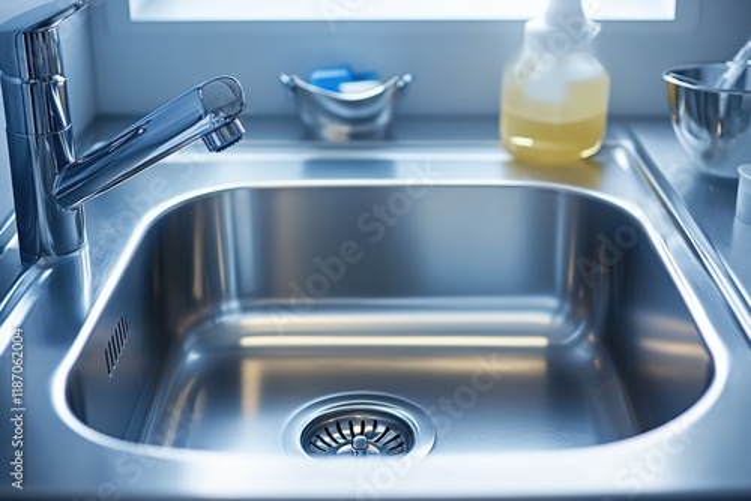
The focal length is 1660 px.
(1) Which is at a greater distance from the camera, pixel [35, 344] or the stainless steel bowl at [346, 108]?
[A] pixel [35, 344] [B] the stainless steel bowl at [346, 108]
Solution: [B] the stainless steel bowl at [346, 108]
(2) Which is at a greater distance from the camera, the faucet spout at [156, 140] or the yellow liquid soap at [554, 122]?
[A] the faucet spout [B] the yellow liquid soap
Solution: [B] the yellow liquid soap
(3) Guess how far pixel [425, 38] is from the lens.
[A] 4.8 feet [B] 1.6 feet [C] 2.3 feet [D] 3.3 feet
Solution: [A] 4.8 feet
